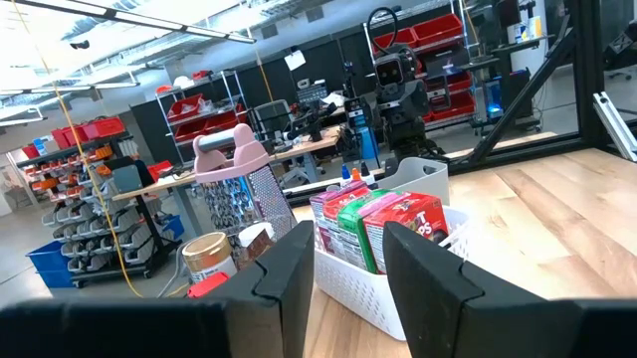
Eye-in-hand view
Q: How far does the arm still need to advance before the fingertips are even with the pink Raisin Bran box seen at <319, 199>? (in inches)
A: 11.5 inches.
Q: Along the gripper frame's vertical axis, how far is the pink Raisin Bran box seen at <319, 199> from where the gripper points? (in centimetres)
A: Down: 11.0 centimetres.
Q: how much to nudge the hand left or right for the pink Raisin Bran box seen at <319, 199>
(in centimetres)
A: Left: 1.3 centimetres.
